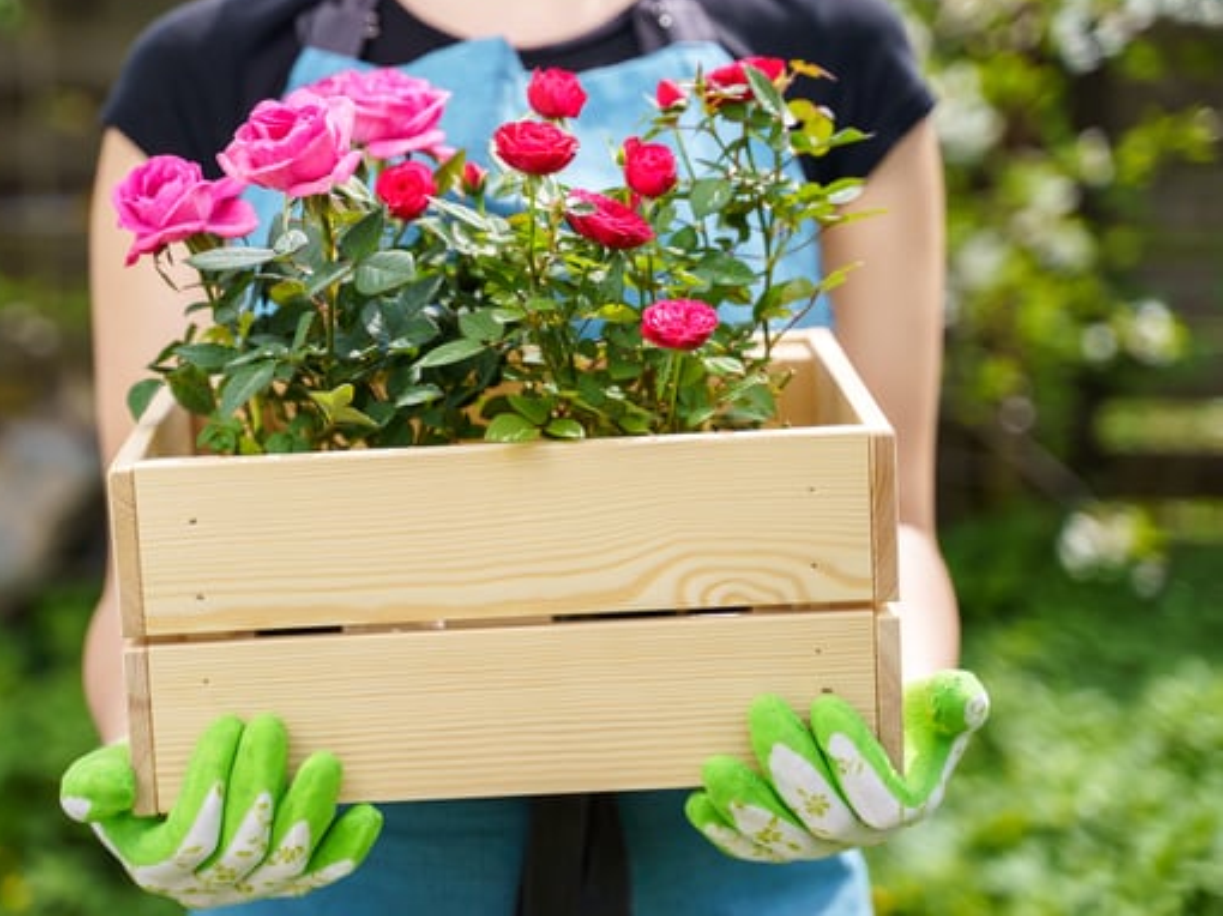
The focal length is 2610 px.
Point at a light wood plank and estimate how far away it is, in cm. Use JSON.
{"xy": [514, 696], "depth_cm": 114.4}
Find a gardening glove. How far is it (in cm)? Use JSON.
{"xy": [226, 818], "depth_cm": 113.6}
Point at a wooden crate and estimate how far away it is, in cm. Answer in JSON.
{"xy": [511, 595], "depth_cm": 113.2}
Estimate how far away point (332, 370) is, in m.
1.176
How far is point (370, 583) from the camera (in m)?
1.128
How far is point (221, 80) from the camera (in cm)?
139.8
